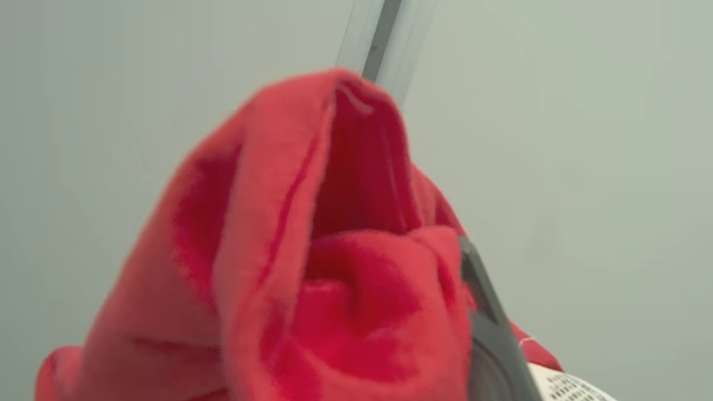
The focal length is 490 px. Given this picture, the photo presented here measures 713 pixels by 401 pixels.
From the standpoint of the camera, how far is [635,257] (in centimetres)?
74.3

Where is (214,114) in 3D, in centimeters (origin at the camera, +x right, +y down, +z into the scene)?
(-14.3, -8.8, 51.9)

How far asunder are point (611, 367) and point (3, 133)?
89.5 cm

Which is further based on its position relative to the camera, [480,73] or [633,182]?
[633,182]

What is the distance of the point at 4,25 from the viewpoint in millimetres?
445

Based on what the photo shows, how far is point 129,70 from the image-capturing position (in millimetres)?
485

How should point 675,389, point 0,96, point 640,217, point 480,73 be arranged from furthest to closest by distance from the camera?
point 675,389
point 640,217
point 480,73
point 0,96

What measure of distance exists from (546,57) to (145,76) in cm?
45.9

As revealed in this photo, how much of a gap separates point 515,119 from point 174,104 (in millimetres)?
398

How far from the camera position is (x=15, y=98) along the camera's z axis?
46.5cm

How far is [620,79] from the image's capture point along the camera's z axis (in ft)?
2.09

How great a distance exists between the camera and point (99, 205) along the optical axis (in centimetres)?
51.0

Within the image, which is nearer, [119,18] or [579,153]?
[119,18]

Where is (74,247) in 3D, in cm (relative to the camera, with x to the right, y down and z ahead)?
(-27.6, 4.7, 51.2)

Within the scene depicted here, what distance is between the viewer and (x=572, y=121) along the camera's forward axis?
635 millimetres

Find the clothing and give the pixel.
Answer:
(306, 301)

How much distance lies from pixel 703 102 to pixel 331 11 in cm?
61.0

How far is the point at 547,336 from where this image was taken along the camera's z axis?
72.6 centimetres
